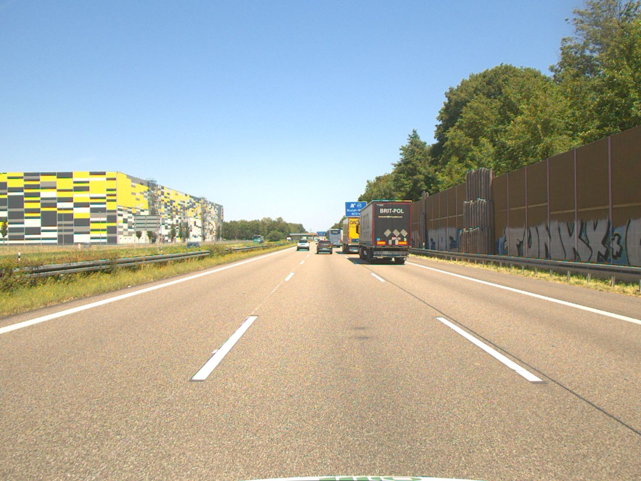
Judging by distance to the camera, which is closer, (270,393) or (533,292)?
(270,393)

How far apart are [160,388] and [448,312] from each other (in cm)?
852

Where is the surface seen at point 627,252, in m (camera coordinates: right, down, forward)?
(13.15, 0.50, 27.37)

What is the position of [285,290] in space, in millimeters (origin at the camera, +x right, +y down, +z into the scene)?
(-1082, 1483, 20235)

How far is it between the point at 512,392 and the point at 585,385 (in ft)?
2.86

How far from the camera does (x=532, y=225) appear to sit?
39.7m

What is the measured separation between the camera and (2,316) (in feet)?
42.9

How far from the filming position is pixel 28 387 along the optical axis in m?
6.94

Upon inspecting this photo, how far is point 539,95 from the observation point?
136 feet

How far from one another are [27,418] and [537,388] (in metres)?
4.95

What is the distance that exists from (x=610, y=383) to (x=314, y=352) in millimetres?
3859

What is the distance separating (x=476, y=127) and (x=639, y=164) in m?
47.1

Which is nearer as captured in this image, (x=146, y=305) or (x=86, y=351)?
(x=86, y=351)

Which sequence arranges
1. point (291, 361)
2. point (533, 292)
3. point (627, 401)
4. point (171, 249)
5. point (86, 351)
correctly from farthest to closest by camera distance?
point (171, 249) → point (533, 292) → point (86, 351) → point (291, 361) → point (627, 401)

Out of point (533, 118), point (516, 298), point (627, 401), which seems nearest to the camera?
point (627, 401)

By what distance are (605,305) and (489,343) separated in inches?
290

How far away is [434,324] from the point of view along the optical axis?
11.9m

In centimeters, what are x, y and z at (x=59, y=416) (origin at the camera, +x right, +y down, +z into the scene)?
(-227, 146, 571)

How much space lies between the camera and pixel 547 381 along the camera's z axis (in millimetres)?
7109

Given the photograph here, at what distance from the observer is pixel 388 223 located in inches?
1604

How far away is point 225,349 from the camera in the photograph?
920 cm

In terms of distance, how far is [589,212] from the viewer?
103 ft
